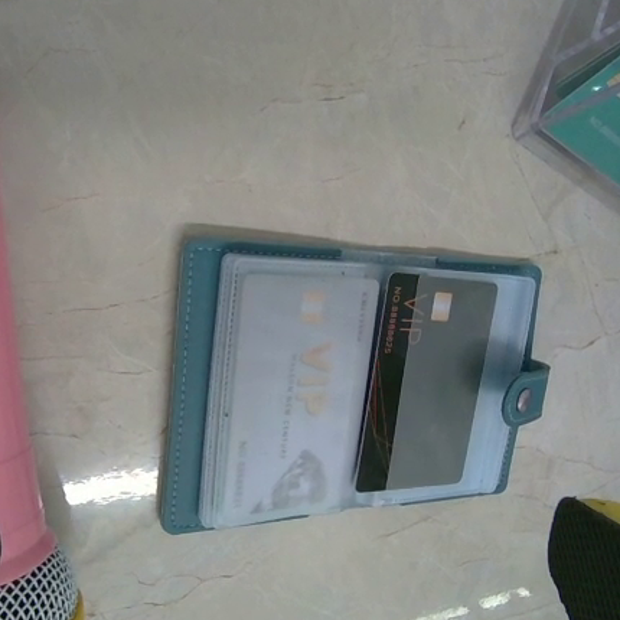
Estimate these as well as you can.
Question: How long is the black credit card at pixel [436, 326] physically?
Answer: about 0.085 meters

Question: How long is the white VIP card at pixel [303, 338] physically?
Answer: about 0.088 meters

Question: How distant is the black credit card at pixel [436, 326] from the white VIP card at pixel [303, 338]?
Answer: about 0.056 meters

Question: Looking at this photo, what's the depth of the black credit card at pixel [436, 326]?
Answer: about 0.217 meters

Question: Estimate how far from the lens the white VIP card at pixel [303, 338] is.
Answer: about 0.196 meters

